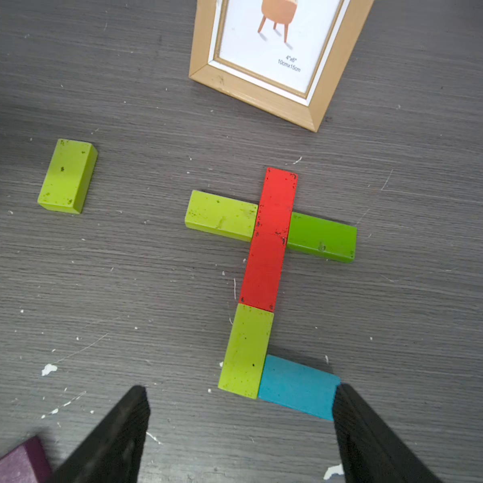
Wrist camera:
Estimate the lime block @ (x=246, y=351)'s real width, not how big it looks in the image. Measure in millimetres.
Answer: 29 mm wide.
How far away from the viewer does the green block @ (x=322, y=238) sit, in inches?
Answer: Close to 9 in.
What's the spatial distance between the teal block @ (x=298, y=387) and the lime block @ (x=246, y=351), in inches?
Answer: Approximately 2 in.
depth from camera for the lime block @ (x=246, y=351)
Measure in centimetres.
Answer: 20 cm or so.
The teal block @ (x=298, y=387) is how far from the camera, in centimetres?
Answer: It's 20 cm away.
